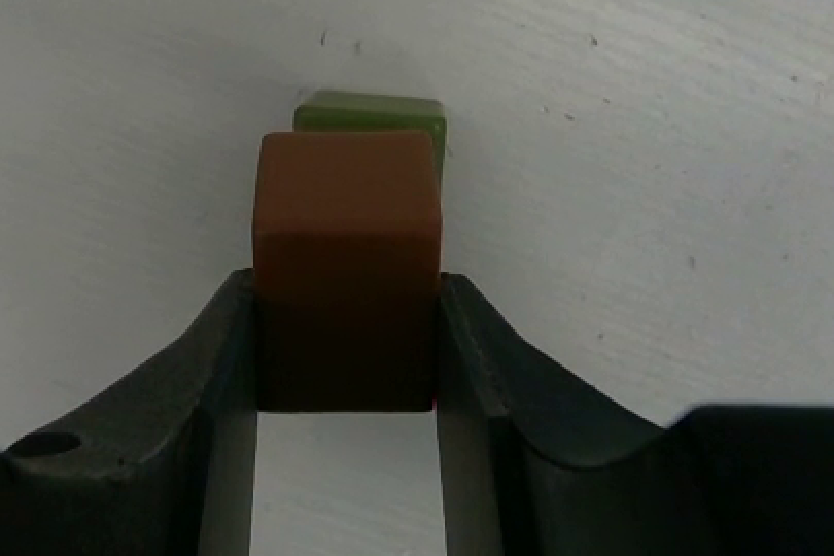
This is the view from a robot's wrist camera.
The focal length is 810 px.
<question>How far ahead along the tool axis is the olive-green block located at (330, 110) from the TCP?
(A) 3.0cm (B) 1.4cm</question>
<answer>(A)</answer>
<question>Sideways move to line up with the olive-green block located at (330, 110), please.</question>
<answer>Left 0.5cm</answer>
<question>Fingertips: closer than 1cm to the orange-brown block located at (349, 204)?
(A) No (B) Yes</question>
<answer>(A)</answer>
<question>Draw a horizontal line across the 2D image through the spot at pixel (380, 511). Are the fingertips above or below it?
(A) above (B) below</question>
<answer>(A)</answer>
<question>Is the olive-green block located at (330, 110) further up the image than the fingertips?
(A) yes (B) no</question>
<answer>(A)</answer>
